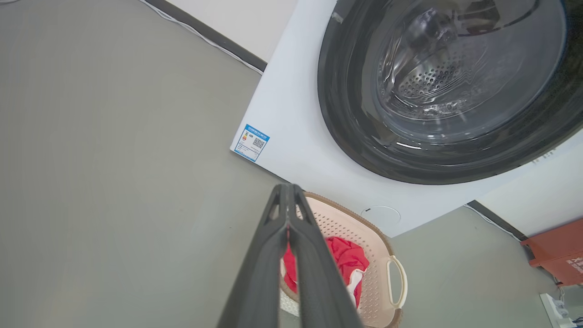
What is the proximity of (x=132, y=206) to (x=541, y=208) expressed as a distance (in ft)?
6.61

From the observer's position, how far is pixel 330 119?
49.6 centimetres

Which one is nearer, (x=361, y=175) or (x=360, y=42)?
(x=360, y=42)

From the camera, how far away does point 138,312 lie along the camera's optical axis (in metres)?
0.39

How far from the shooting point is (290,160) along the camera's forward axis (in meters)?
0.65

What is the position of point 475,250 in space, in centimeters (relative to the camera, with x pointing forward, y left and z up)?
(111.6, -94.4, -38.6)

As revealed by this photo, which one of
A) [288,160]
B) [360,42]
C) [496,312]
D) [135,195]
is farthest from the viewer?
[496,312]

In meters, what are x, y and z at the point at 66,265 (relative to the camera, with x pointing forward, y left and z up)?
(0.381, 0.400, -0.161)

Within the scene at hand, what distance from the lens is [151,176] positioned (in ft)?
1.82

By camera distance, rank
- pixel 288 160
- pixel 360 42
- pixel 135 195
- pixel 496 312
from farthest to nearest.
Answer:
pixel 496 312 > pixel 288 160 > pixel 135 195 > pixel 360 42

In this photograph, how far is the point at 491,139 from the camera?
460 millimetres

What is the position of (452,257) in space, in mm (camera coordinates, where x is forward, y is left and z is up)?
(979, -720, -367)

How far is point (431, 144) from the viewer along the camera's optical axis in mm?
516

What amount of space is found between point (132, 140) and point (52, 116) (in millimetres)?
182

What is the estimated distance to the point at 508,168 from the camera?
18.73 inches

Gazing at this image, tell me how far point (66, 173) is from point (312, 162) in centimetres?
57.1

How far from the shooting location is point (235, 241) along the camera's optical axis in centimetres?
55.5

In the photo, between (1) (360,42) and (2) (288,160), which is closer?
(1) (360,42)

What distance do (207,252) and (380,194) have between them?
486mm

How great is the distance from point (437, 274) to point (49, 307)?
1113mm

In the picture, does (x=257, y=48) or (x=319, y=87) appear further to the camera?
(x=257, y=48)

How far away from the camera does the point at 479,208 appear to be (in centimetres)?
139.1

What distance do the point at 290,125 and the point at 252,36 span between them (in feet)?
2.58
